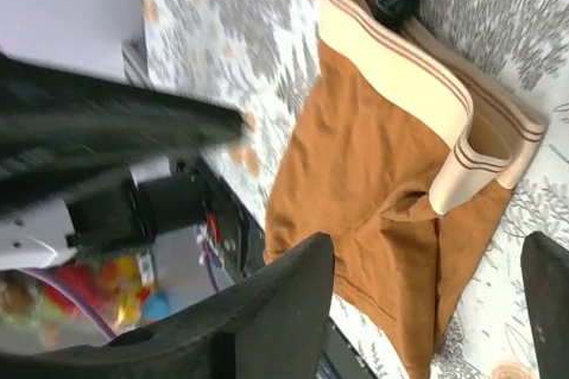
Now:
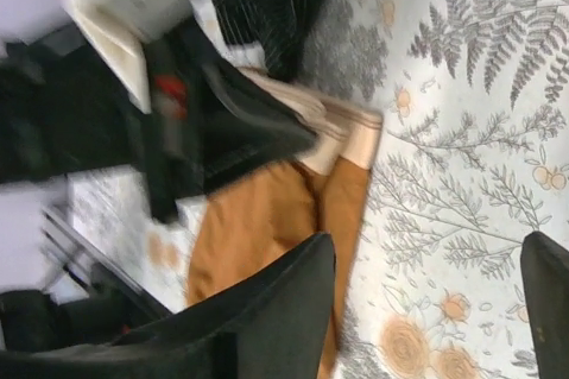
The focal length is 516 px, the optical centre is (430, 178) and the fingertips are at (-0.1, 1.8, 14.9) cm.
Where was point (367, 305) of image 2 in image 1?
[481, 333]
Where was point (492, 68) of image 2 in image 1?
out of view
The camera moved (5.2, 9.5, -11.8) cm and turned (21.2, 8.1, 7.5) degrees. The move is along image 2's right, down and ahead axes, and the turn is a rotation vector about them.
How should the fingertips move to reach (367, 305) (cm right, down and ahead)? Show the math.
Same point in image 1: (481, 333)
Lens distortion: small
With the camera's turn undone = (481, 333) rotated by (-21.2, -8.1, -7.5) degrees = (448, 572)
Disparity in y = 572 - 305 = 267 px
Pixels from centre = 572 - 178 = 394 px
Depth = (focal length · move down - pixels from centre · move ahead) / disparity = (516 · 9.5 - 394 · (-11.8)) / 267 = (4902 - (-4649.2)) / 267 = 9551.2 / 267 = 35.8 cm
Right of the camera = (x - centre x) · depth / focal length = (367 - 430) · 35.8 / 516 = -4.4 cm
Down from the camera = (y - centre y) · depth / focal length = (305 - 178) · 35.8 / 516 = 8.8 cm
From the fingertips = (right, down, depth) - fingertips = (-4.4, 8.8, 35.8) - (-0.1, 1.8, 14.9) = (-4.3, 7.0, 20.9) cm
Between the fingers? no
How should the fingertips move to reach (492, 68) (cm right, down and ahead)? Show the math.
Same point in image 1: out of view, so can't triangulate
Depth ≈ 28.7 cm
Right of the camera = (x - centre x) · depth / focal length = (492 - 430) · 28.7 / 516 = 3.4 cm
Down from the camera = (y - centre y) · depth / focal length = (68 - 178) · 28.7 / 516 = -6.1 cm
From the fingertips = (right, down, depth) - fingertips = (3.4, -6.1, 28.7) - (-0.1, 1.8, 14.9) = (3.5, -7.9, 13.8) cm
Between the fingers? no
